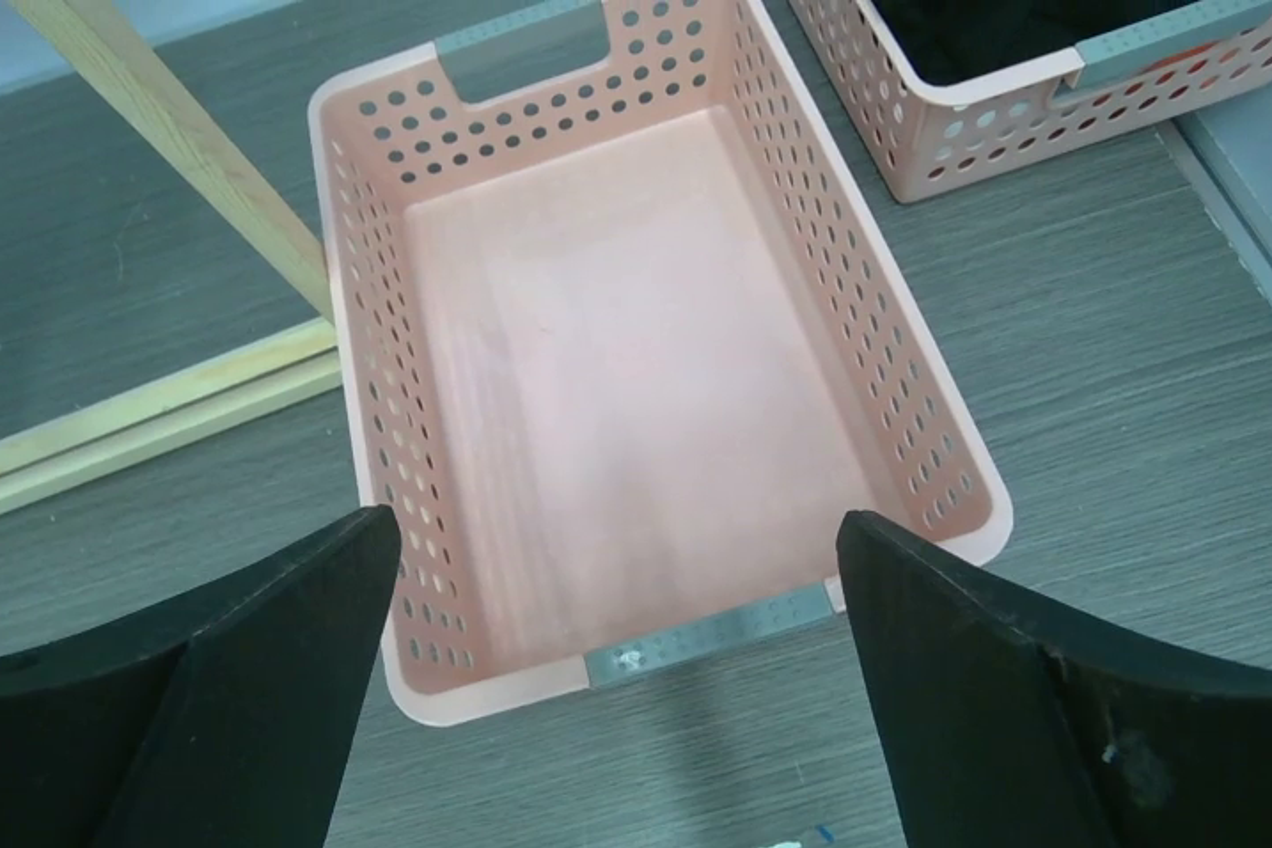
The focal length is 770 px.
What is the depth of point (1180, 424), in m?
0.32
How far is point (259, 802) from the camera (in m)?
0.10
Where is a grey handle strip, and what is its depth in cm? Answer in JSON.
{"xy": [800, 607], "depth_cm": 24.0}
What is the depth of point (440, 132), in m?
0.39
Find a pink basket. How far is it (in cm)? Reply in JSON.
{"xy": [650, 385], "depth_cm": 36.6}
